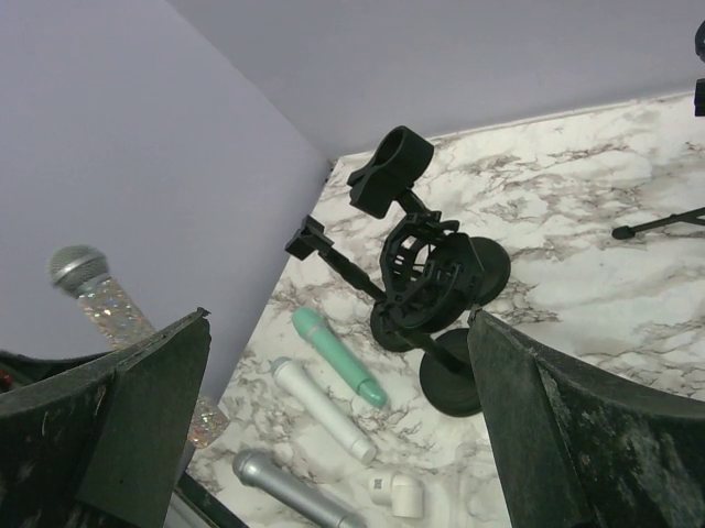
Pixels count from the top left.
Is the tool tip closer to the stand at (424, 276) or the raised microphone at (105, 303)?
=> The stand
